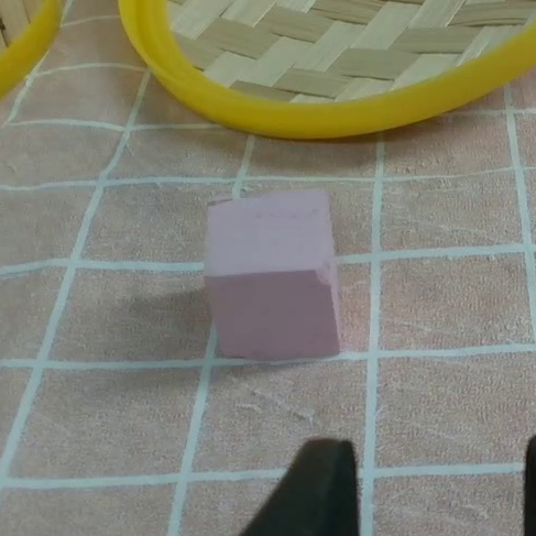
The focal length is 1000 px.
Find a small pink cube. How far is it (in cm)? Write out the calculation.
Position in the image: (270, 248)
Endpoints: (263, 195), (278, 360)
Apparent span = √((278 - 263)² + (360 - 195)²) = 166 px
True span ≈ 4.7 cm
Depth = focal length × true span / apparent span = 1000 × 4.7 / 166 = 28.3 cm
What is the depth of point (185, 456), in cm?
26.3
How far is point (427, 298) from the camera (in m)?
0.299
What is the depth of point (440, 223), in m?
0.323
